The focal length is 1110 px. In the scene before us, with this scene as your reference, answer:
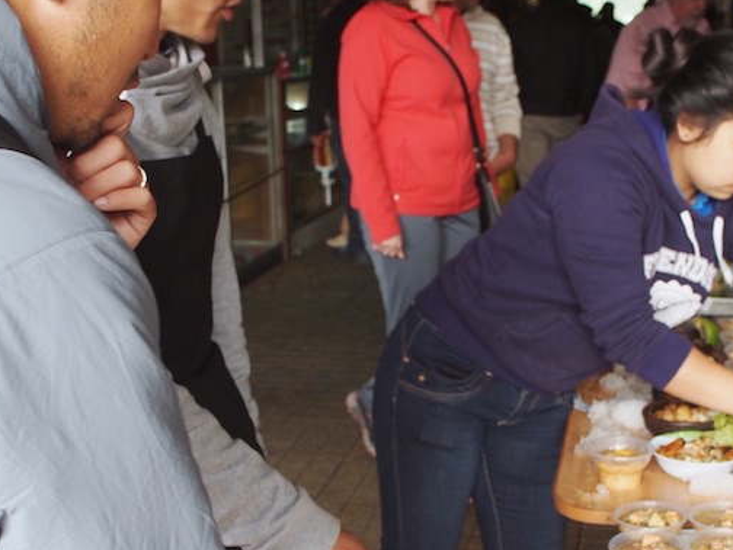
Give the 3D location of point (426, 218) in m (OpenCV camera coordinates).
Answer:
(0.25, -0.23, 4.59)

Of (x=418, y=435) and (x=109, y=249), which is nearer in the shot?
(x=109, y=249)

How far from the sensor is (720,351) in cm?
314

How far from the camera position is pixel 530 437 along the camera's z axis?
2660 mm

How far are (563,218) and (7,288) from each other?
1.66 m

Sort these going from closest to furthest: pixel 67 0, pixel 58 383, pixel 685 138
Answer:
pixel 58 383
pixel 67 0
pixel 685 138

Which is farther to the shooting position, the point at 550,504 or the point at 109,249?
the point at 550,504

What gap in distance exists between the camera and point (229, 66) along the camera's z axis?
7.98 metres

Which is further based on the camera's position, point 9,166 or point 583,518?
point 583,518

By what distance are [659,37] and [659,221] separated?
0.44 meters

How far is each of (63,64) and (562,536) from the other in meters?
2.03

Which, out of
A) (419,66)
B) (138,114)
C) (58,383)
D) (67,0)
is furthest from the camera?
(419,66)

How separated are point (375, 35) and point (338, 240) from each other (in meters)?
4.97

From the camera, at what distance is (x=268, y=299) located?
778 centimetres

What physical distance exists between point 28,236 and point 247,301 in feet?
22.3

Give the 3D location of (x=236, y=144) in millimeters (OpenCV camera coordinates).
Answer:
(-941, -942, 8164)

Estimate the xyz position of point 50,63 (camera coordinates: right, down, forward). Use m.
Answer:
(-0.30, -0.20, 1.08)

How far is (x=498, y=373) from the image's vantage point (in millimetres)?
2596

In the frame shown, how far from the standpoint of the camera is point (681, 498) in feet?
7.49

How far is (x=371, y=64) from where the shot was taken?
433 centimetres

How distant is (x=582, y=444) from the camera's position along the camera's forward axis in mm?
2477

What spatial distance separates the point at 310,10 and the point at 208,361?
772 cm

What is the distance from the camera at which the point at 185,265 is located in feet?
6.86
